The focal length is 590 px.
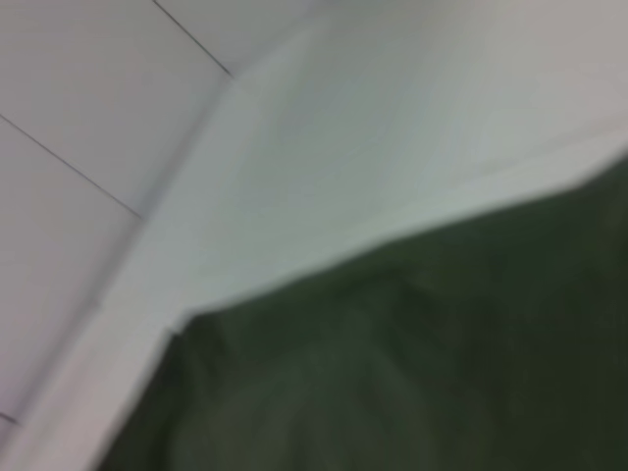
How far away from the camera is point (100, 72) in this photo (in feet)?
3.455

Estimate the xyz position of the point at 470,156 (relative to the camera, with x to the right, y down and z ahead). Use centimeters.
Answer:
(12.2, -6.6, 48.2)

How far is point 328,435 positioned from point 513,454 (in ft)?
0.440

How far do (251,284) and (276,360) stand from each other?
0.140 m

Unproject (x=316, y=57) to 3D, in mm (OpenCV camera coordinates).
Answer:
(-5, -284, 940)

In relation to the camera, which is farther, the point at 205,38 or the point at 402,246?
the point at 205,38

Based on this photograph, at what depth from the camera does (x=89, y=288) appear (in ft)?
3.252

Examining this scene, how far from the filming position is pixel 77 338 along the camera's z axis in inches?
36.37

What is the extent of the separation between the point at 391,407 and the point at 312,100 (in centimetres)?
55.7

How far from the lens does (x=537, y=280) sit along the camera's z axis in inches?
13.66

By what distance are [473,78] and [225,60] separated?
0.772 meters

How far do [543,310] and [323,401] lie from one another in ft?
0.539

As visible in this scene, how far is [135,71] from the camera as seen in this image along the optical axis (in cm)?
110.0

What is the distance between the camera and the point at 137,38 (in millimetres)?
1109

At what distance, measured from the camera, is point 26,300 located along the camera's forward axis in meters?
0.920

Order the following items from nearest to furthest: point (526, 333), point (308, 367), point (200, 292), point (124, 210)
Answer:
point (526, 333) → point (308, 367) → point (200, 292) → point (124, 210)

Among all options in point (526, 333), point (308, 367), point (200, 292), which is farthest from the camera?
point (200, 292)

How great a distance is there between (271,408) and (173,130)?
804 millimetres

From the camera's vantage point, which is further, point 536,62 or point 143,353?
point 143,353

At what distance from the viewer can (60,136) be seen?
99.4cm

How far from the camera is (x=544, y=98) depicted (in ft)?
1.516

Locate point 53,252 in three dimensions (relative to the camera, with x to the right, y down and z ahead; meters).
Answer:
(-0.426, 0.024, 0.960)

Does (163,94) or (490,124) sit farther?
(163,94)
